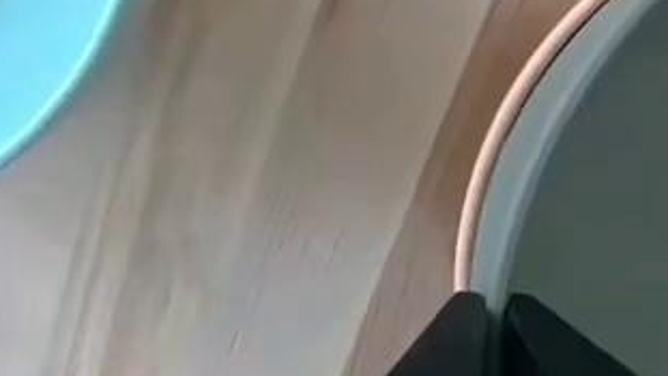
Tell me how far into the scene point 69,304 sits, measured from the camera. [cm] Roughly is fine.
23cm
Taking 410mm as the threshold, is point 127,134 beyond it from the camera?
No
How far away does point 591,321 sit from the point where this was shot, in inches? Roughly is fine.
5in
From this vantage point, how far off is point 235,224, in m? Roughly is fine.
0.22m
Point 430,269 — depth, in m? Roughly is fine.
0.21m
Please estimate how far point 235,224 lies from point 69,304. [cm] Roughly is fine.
6cm
